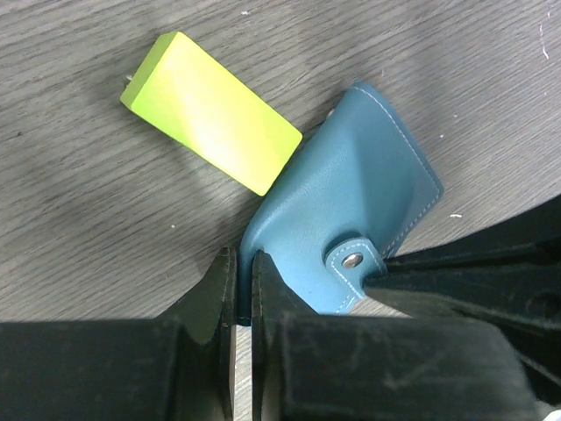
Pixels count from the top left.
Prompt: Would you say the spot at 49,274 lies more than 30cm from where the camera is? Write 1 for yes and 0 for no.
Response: 0

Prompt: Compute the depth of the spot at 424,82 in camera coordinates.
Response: 17.7cm.

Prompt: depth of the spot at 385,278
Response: About 16.6cm.

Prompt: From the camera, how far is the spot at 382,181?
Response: I'd say 16.3cm.

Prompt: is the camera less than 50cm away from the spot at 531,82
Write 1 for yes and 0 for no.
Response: 1

